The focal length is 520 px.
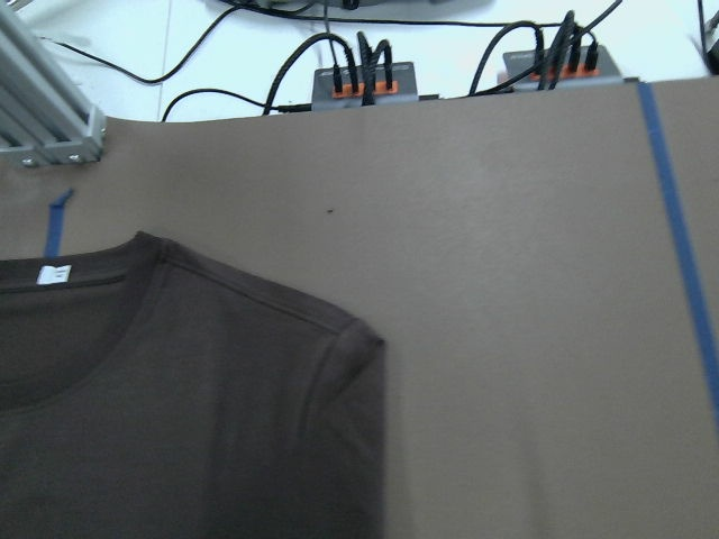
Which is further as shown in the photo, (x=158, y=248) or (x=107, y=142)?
(x=107, y=142)

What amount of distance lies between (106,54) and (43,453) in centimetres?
41.4

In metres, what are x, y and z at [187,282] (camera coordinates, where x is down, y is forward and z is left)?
(0.009, 0.331, 0.111)

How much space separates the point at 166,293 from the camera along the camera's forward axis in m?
0.33

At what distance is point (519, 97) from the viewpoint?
0.36m

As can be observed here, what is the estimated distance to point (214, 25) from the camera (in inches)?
21.14

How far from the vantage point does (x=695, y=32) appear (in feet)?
1.61

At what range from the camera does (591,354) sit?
299 mm

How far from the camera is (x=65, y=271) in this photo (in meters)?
0.34

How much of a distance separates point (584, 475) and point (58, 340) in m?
0.32

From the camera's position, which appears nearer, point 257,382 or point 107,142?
point 257,382

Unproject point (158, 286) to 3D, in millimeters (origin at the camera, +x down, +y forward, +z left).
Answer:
(12, 331, 129)

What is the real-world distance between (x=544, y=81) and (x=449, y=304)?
0.21 metres

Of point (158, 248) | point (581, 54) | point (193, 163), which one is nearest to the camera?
point (158, 248)

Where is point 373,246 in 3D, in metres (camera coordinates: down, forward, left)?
(-0.014, 0.331, -0.008)

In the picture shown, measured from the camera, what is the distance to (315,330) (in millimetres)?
313

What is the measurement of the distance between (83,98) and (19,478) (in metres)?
0.23

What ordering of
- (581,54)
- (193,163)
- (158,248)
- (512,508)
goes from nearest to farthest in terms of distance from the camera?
1. (512,508)
2. (158,248)
3. (193,163)
4. (581,54)

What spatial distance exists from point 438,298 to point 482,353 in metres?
0.04

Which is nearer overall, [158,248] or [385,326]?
[385,326]

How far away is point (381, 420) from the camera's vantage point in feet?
0.96

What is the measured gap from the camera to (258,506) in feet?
0.93

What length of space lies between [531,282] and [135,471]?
256 millimetres
